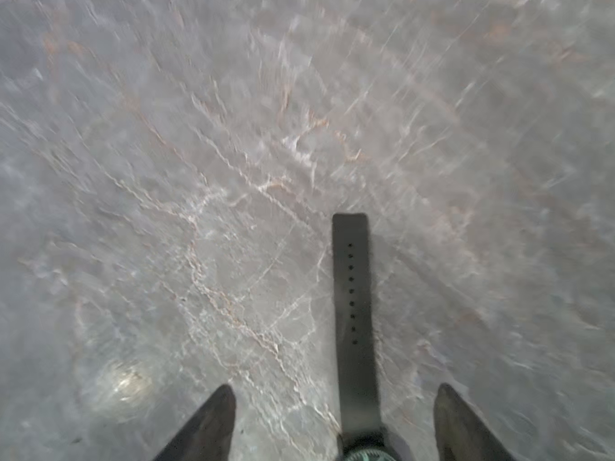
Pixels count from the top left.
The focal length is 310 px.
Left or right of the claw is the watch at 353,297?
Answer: right
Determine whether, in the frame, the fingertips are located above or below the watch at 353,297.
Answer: below
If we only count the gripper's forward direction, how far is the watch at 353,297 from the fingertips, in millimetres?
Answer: 76 millimetres
